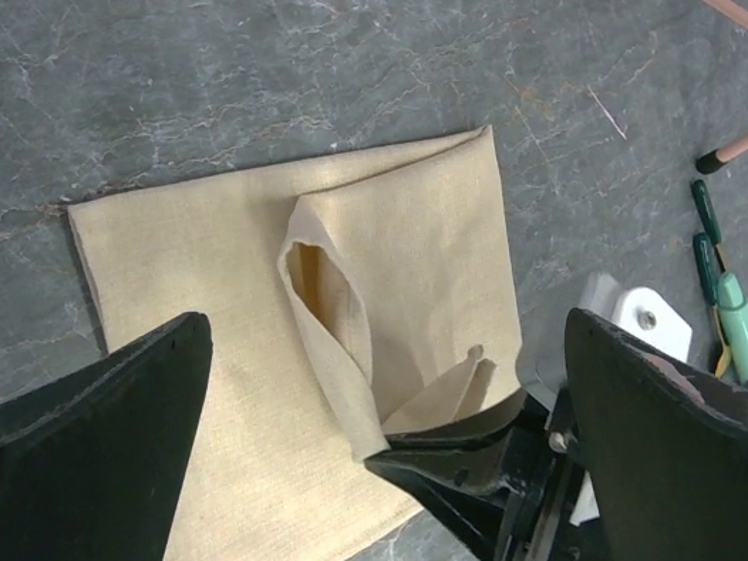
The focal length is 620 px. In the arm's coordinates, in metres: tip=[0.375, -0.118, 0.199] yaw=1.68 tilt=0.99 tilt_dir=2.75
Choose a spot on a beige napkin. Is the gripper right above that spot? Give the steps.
Beige napkin: pixel (334, 252)
Where the gripper would land: (159, 264)
Offset right in the picture ≈ 0.093 m
Offset up in the picture ≈ 0.002 m
Picture right, in the arm's axes = (cos(yaw), sin(yaw)) = (cos(1.68), sin(1.68)) = (-0.109, 0.994)
Picture up, in the arm's axes = (-sin(yaw), cos(yaw)) = (-0.994, -0.109)
Move = offset right × picture right + offset up × picture up = 0.093 × (-0.109, 0.994) + 0.002 × (-0.994, -0.109) = (-0.012, 0.092) m
New position = tip + move = (0.375, -0.118) + (-0.012, 0.092) = (0.363, -0.026) m
Length of the move = √((-0.012)² + 0.092²) = 0.093 m
Lined up (within 0.02 m)? 0.093 ≥ 0.02, so no
